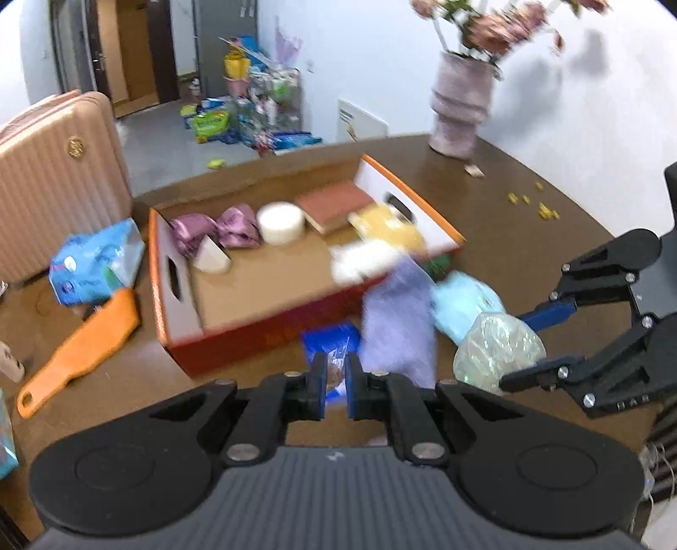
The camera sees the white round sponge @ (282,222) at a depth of 394 mm.
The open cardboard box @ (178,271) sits 337 mm from the camera.
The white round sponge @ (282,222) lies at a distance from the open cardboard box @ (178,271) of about 143 mm.
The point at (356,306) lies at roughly 311 mm from the camera.
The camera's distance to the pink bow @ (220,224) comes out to 384 mm.
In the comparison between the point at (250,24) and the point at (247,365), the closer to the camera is the point at (247,365).
